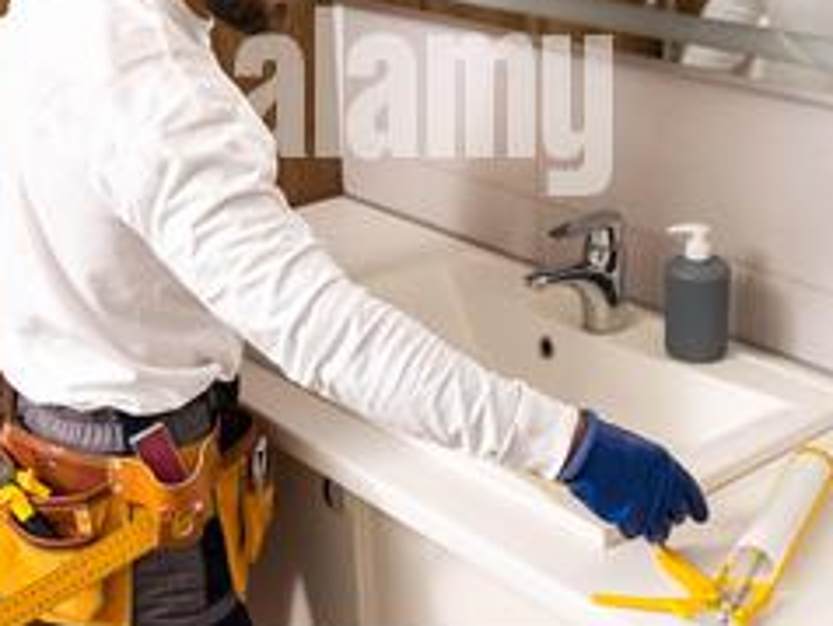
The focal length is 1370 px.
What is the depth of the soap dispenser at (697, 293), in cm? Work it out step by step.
Edges: (697, 222), (697, 363)
Real size ≈ 17.9 cm
Size in the image = 363 - 222 = 141 px
Depth = focal length × real size / size in the image = 1370 × 17.9 / 141 = 173.9 cm
